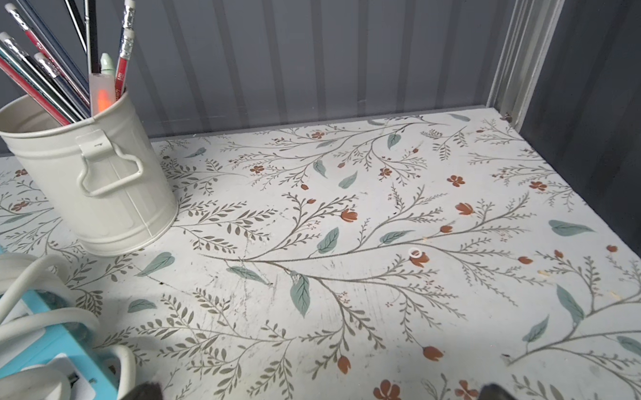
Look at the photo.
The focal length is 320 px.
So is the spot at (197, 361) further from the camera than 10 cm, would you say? yes
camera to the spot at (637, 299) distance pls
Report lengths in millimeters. 217 mm
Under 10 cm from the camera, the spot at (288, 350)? no
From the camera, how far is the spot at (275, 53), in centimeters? 41.5 cm
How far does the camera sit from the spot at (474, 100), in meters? 0.465 m
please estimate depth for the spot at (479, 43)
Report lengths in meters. 0.421 m
